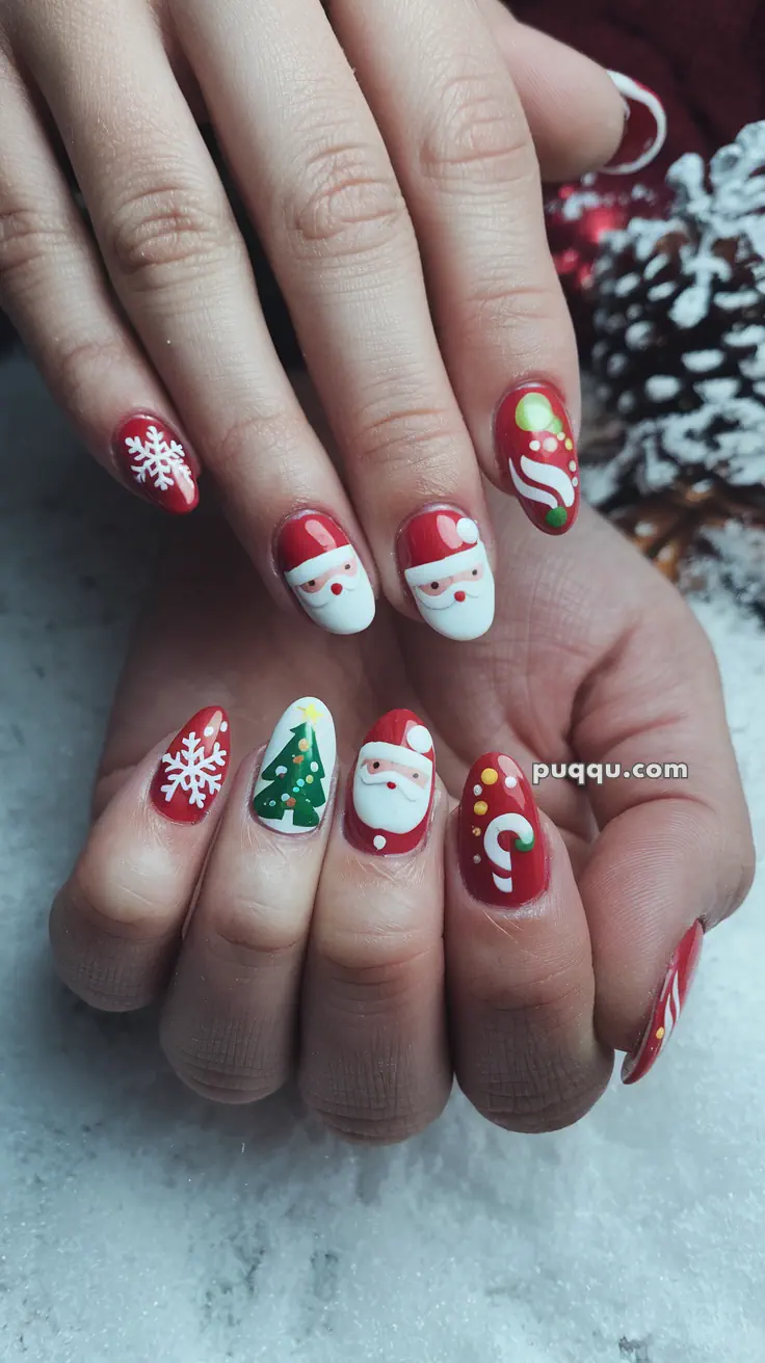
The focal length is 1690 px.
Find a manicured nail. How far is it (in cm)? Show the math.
Pixel: (665, 1006)
Edges: (633, 1083), (701, 926)
Apparent size = √((701 − 633)² + (1083 − 926)²) = 171 px
Physical size ≈ 2.2 cm
Depth = focal length × physical size / apparent size = 1690 × 2.2 / 171 = 21.7 cm
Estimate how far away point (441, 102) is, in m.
0.225
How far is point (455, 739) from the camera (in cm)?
25.3
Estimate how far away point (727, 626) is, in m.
0.273
